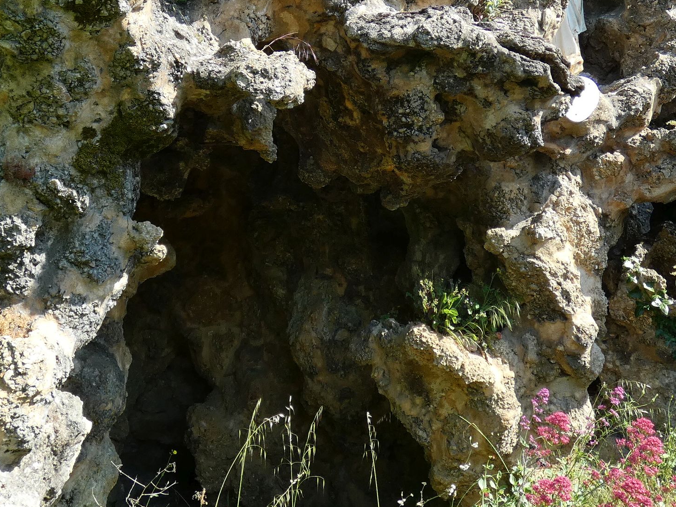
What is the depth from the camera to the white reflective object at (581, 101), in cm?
557.0
